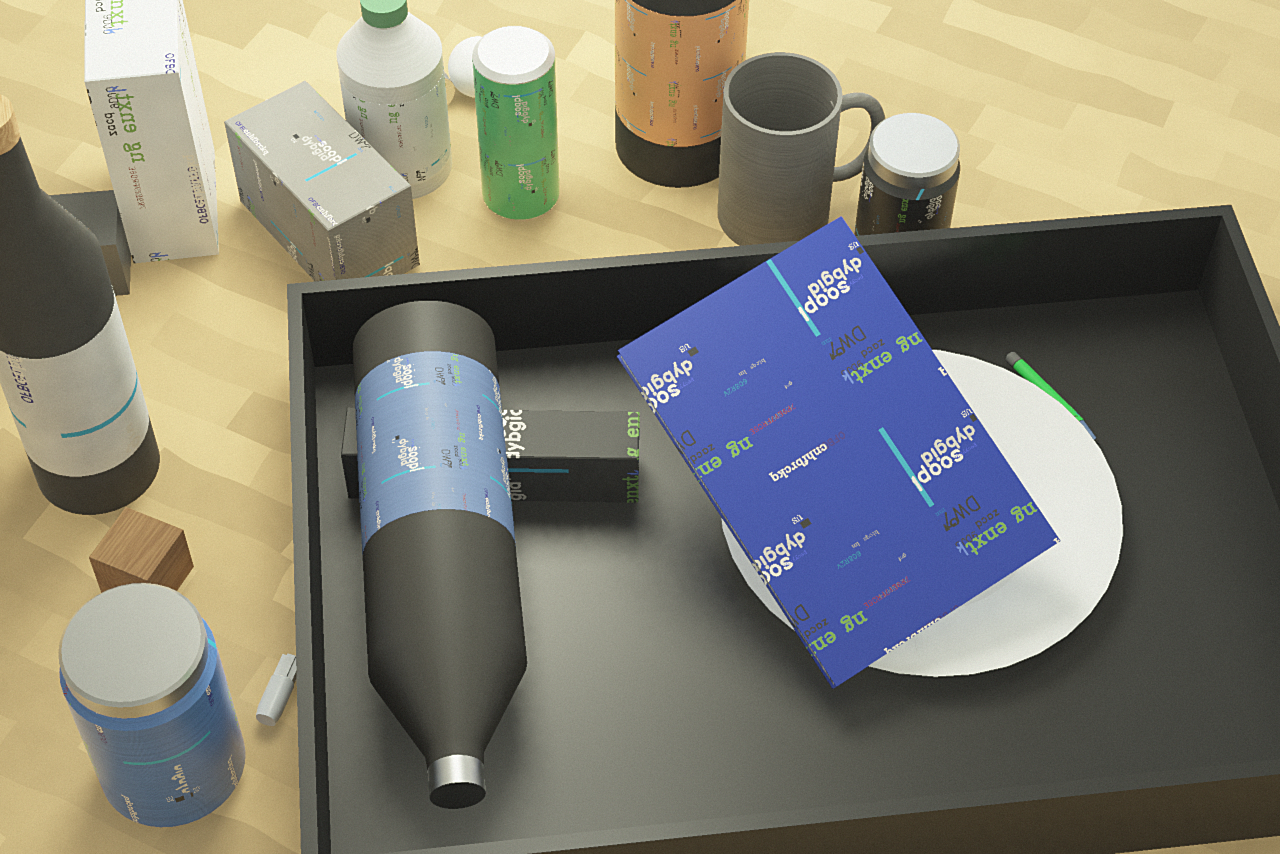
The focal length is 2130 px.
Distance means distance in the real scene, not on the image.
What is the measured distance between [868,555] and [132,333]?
51.0cm

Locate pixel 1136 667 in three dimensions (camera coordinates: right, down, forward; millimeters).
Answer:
(288, 139, 1234)

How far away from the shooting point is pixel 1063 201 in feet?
4.80

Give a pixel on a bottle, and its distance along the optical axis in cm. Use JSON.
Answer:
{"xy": [437, 536], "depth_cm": 118.0}

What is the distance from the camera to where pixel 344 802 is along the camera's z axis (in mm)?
1177

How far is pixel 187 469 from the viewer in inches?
51.95

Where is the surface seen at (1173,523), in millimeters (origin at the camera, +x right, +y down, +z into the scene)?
(325, 59, 1296)

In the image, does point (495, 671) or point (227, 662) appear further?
point (227, 662)

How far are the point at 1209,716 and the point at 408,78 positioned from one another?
63.6 cm

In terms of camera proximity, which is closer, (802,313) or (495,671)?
(495,671)

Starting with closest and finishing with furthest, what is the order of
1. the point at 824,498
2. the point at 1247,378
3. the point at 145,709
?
the point at 145,709 < the point at 824,498 < the point at 1247,378

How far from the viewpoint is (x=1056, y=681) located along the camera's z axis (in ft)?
4.03

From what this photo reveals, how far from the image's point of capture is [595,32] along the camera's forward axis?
156.5 centimetres

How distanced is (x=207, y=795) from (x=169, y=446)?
26.3cm

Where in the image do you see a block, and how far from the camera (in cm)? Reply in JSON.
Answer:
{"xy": [141, 553], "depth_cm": 123.4}

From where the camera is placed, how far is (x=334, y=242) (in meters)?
1.35

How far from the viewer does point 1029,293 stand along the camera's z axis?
1.39m

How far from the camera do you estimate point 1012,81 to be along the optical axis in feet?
5.04

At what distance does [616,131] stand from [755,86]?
0.12 m
